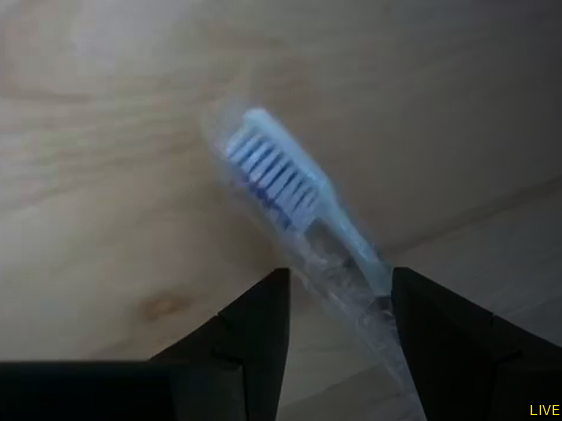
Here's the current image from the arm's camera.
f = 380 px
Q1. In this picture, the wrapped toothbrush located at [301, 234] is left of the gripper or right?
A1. Left.

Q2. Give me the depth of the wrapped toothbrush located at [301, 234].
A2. 108mm.

